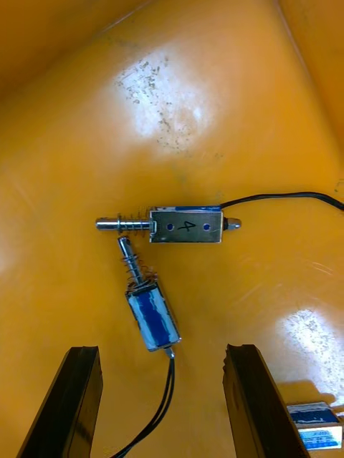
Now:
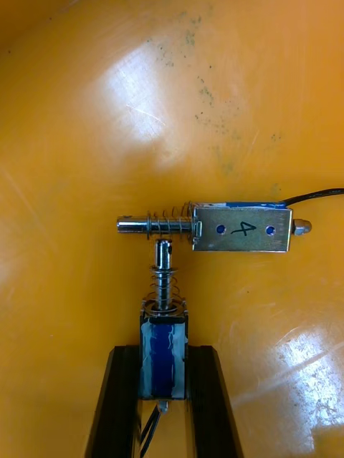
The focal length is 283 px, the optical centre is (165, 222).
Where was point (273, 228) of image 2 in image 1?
[208, 225]
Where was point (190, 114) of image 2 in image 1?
[152, 138]
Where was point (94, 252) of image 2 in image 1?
[83, 241]
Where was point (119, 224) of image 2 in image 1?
[97, 224]
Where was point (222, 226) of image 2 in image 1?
[171, 224]
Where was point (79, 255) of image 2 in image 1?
[72, 243]
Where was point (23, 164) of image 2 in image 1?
[29, 177]
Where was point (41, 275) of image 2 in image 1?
[43, 259]
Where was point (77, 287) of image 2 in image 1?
[70, 267]
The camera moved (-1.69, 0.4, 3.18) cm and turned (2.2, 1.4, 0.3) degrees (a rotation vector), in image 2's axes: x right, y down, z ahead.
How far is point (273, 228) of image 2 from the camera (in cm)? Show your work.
Match in image 1: (208, 225)
Lens distortion: small
With the camera's turn undone = (208, 225) rotated by (-2.2, -1.4, -0.3) degrees = (201, 236)
Shift in x = 201 - 273 = -72 px
Pixels from centre = 201 - 165 = 36 px
Depth = (focal length · move right - pixels from centre · move ahead) / shift = (283 · (-1.69) - 36 · 3.18) / (-72) = (-478.27 - 114.48) / (-72) = -592.75 / (-72) = 8.2 cm
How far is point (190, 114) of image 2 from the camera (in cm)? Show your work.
Match in image 1: (152, 138)
Lens distortion: small
With the camera's turn undone = (152, 138) rotated by (-2.2, -1.4, -0.3) degrees = (145, 150)
Shift in x = 145 - 190 = -45 px
Pixels from centre = 145 - 165 = -20 px
Depth = (focal length · move right - pixels from centre · move ahead) / shift = (283 · (-1.69) - (-20) · 3.18) / (-45) = (-478.27 - (-63.6)) / (-45) = -414.67 / (-45) = 9.2 cm
